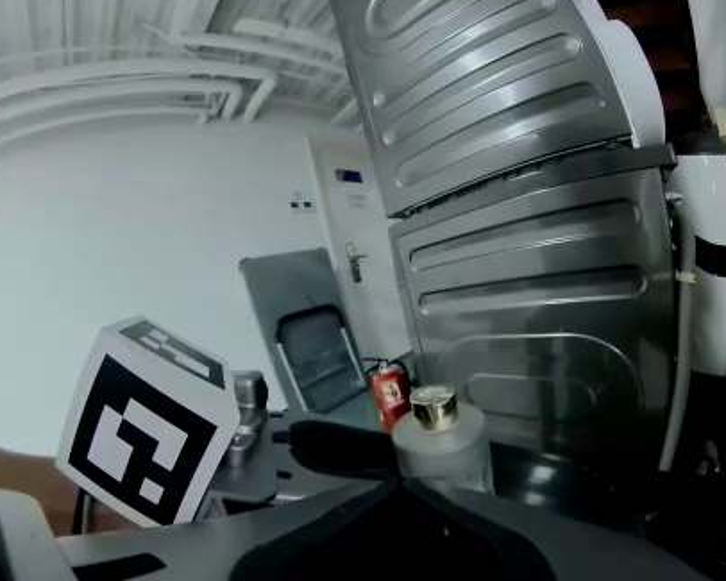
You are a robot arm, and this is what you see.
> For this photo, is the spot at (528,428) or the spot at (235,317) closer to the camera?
the spot at (528,428)
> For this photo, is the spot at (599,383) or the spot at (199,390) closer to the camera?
the spot at (199,390)
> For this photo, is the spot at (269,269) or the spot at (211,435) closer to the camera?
the spot at (211,435)
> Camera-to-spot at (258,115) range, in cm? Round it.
~195 cm
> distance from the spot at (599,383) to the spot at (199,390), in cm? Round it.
~49 cm
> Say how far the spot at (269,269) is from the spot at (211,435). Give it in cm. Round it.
~167 cm
